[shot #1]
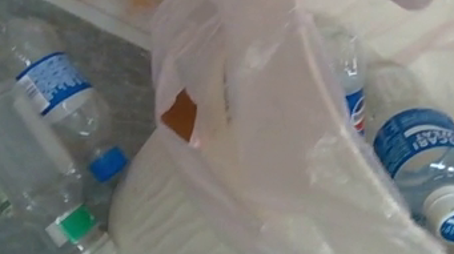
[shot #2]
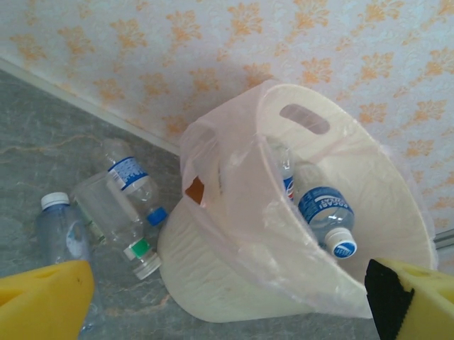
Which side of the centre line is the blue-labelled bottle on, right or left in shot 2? right
